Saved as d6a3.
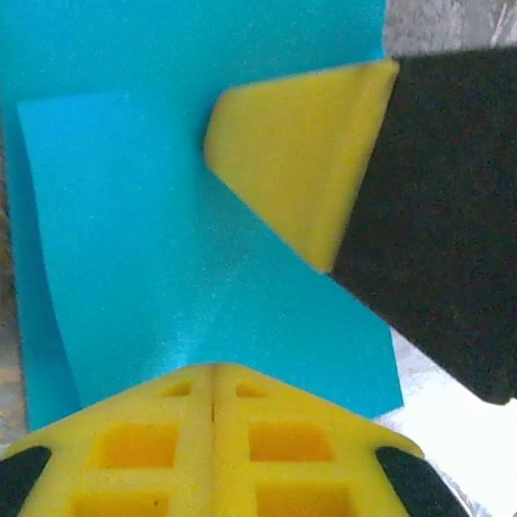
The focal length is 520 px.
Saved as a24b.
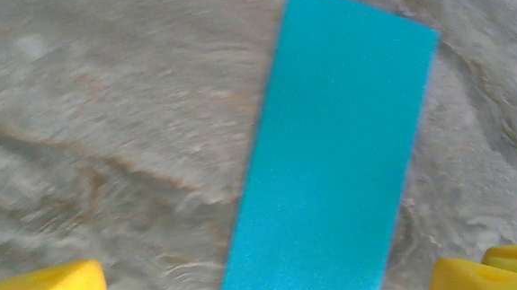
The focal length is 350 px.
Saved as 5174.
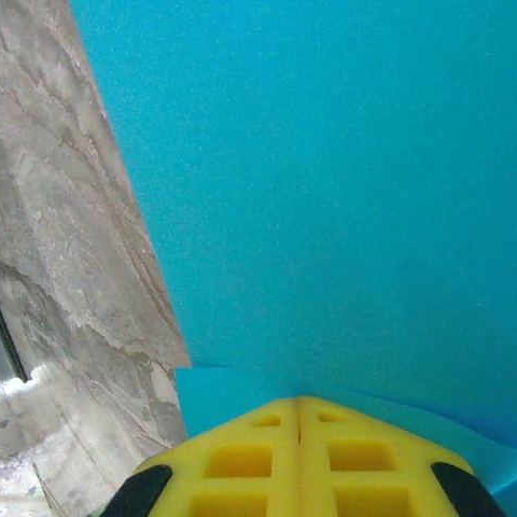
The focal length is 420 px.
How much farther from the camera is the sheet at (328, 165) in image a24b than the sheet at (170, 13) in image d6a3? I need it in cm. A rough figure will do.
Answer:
11 centimetres
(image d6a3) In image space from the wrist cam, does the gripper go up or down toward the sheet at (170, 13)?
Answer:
up
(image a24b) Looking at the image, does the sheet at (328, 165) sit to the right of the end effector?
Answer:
yes
